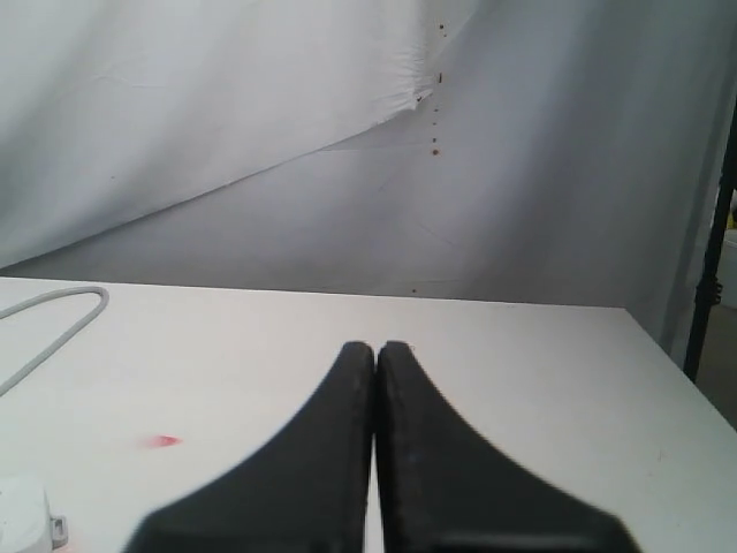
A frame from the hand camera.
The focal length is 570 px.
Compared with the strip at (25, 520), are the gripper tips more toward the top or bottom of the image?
top
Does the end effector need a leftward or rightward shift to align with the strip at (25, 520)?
left
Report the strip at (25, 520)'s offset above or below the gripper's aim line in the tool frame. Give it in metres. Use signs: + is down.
+0.185
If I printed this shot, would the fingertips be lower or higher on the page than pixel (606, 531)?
higher
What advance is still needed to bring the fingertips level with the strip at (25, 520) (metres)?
0.155
